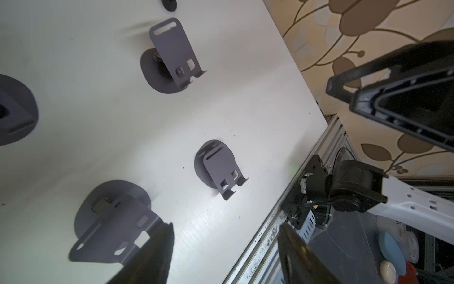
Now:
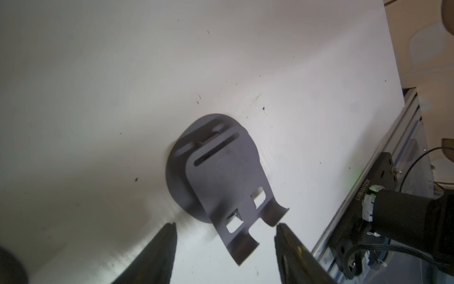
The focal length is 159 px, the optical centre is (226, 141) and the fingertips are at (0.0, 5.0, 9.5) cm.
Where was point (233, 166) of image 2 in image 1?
[222, 160]
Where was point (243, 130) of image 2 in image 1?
[225, 145]
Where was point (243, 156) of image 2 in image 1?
[226, 156]
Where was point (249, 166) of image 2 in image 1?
[229, 161]
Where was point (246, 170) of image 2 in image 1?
[228, 162]
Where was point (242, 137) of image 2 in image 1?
[224, 148]
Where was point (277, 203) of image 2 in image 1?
[243, 177]
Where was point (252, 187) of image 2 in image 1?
[231, 170]
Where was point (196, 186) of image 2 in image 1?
[208, 169]
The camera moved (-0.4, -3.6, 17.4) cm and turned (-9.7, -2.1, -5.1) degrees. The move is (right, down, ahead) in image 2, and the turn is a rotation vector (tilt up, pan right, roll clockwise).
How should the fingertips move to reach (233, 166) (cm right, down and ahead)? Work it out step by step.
Same point in image 1: (222, 160)
Lens distortion: small
With the camera's turn undone = (222, 160) rotated by (9.7, 2.1, 5.1) degrees = (227, 133)
Shift in y = 133 - 166 = -33 px
Pixels from centre = 133 - 141 = -8 px
Depth = (focal length * move down - pixels from centre * move ahead) / shift = (159 * (-3.6) - (-8) * 17.4) / (-33) = (-572.4 - (-139.2)) / (-33) = -433.2 / (-33) = 13.1 cm
Right of the camera: about 0.5 cm
Down from the camera: about 1.9 cm
From the fingertips = (right, down, depth) - fingertips = (0.5, 1.9, 13.1) - (0.0, 5.0, 9.5) = (0.5, -3.1, 3.6) cm
Between the fingers? no
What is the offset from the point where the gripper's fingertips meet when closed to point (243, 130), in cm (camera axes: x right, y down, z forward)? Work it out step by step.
Same point in image 1: (225, 145)
Lens distortion: small, but non-square pixels can throw off triangulation
Depth: about 12.7 cm
Right of the camera = (x - centre x) * depth / focal length = (243 - 226) * 12.7 / 159 = 1.4 cm
Down from the camera = (y - centre y) * depth / focal length = (130 - 141) * 12.7 / 159 = -0.9 cm
From the fingertips = (right, down, depth) - fingertips = (1.4, -0.9, 12.7) - (0.0, 5.0, 9.5) = (1.4, -5.9, 3.2) cm
Between the fingers? no
